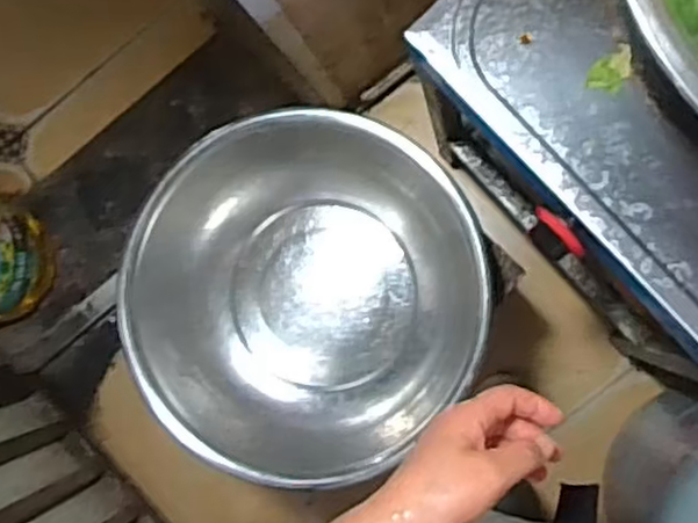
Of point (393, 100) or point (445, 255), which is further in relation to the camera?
point (393, 100)

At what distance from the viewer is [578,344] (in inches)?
50.52

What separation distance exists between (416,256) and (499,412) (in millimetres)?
369

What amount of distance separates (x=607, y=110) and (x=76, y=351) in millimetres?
1021

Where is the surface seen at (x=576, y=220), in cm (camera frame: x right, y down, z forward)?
(18.9, -3.4, 67.3)

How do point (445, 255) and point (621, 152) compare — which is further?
point (445, 255)

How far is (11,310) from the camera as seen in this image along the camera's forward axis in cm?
131.7

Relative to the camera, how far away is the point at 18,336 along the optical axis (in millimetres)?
1473

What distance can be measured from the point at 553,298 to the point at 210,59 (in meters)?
0.678

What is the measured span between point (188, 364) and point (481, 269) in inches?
12.35

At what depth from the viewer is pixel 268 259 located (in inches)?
35.21

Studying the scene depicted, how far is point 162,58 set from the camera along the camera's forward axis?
1374 millimetres

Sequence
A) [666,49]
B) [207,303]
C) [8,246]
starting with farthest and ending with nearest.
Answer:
[8,246], [207,303], [666,49]

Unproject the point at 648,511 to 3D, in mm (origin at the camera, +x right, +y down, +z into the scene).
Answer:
(360, 301, 979)

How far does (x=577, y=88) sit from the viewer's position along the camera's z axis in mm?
672

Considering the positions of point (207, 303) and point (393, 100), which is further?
point (393, 100)

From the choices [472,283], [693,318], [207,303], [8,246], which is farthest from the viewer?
[8,246]

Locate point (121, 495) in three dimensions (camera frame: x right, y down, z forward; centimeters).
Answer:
(-36.4, 37.5, 130.9)

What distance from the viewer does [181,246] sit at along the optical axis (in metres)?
0.822

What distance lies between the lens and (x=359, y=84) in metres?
1.203

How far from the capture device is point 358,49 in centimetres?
109.1

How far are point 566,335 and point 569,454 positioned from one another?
0.183 metres

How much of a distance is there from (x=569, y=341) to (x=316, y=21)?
25.86 inches
